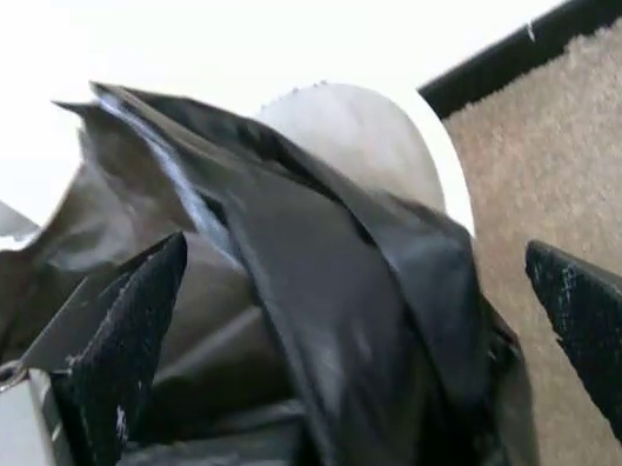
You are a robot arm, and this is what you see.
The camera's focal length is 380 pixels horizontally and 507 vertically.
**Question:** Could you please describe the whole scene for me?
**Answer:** A dark, crumpled plastic bag fills much of the view, in front of a rounded white object. Dark gripper fingers show at the left and right edges. Behind them are a bright white area, a black strip and a brownish carpet-like surface.

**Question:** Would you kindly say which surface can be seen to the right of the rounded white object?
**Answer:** A brownish carpet-like surface is to the right of the rounded white object.

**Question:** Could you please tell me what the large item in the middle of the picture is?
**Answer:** A black plastic bag.

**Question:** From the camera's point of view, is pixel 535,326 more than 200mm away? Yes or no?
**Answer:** Yes.

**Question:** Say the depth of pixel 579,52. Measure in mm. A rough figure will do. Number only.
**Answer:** 446

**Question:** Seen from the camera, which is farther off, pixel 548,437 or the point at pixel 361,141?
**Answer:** pixel 548,437

